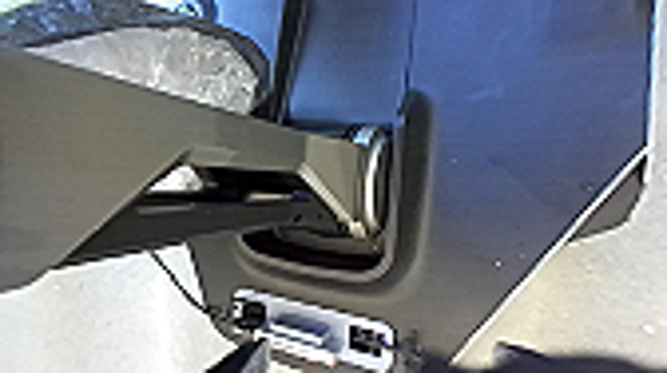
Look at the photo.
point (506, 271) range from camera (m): 0.35
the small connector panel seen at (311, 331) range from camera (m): 0.44
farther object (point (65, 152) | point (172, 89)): point (172, 89)
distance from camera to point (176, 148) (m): 0.17
